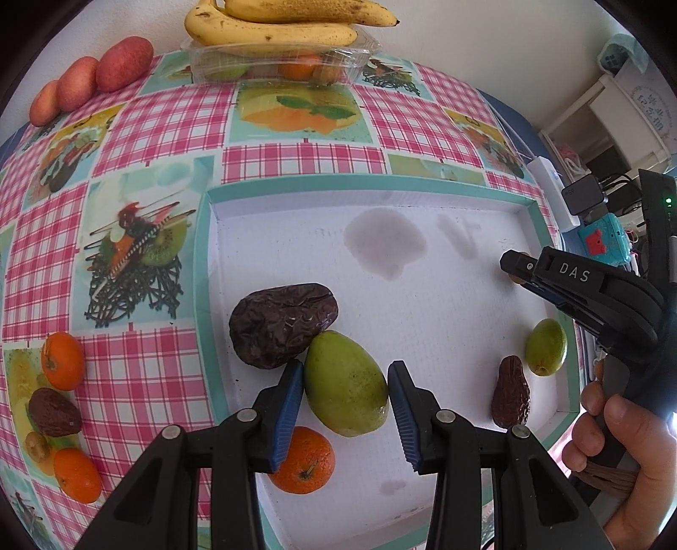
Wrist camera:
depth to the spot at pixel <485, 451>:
2.4 inches
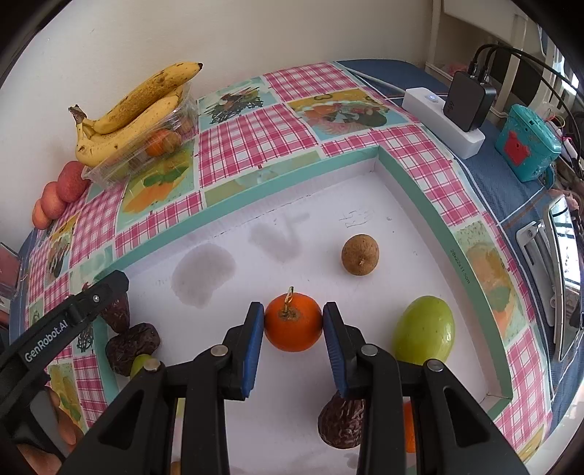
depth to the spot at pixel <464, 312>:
4.8 inches
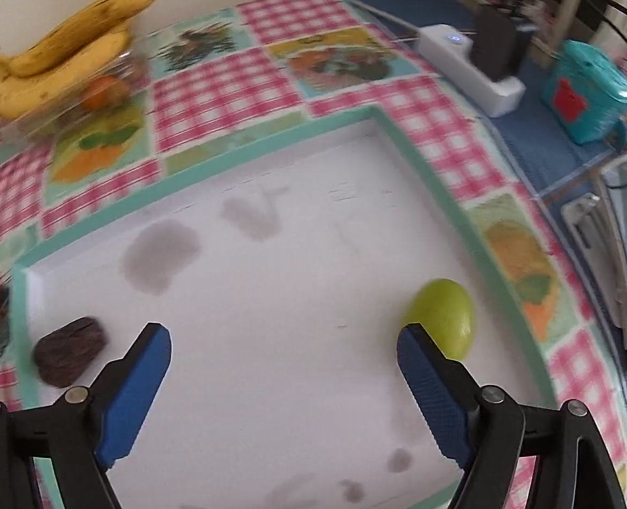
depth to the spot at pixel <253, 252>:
7.7 inches
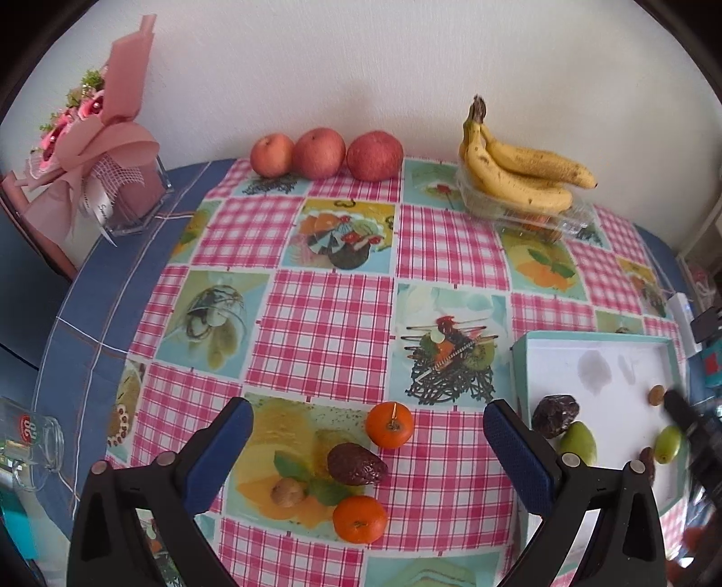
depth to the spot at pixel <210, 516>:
6.4 inches
